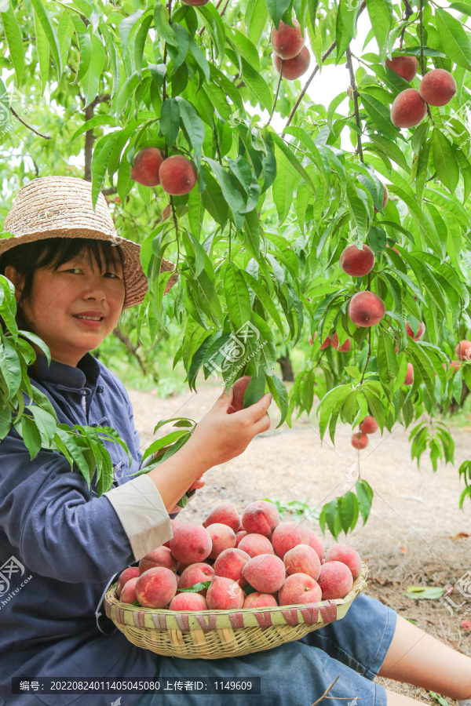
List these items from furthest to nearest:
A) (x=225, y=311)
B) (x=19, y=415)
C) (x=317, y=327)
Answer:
1. (x=317, y=327)
2. (x=225, y=311)
3. (x=19, y=415)

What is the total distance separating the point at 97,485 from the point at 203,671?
383 millimetres

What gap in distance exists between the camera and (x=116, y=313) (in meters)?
1.25

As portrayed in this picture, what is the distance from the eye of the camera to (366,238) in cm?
99

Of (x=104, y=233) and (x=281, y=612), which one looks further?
(x=104, y=233)

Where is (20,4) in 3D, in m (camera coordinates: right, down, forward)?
(-0.55, -0.89, 1.46)

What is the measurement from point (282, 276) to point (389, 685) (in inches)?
49.1

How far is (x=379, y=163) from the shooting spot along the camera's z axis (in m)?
1.03

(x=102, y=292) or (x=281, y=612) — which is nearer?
(x=281, y=612)

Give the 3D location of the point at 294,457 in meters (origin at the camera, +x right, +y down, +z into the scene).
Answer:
(0.42, 0.74, 4.03)

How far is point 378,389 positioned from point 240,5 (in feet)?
4.10

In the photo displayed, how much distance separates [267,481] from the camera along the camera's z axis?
3.53 m

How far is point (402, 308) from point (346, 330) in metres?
0.13

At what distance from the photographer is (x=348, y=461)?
4.11 m

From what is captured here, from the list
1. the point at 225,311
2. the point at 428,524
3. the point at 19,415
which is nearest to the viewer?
the point at 19,415

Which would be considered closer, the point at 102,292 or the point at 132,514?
the point at 132,514

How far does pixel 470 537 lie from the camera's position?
2631 millimetres

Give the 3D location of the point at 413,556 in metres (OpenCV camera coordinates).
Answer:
(0.74, 0.85, 2.40)

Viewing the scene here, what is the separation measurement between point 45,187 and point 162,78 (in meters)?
0.69

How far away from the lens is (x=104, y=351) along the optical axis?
14.6 feet

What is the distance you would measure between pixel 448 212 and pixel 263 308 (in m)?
0.43

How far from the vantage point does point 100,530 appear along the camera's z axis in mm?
950

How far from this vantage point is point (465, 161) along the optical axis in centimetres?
94
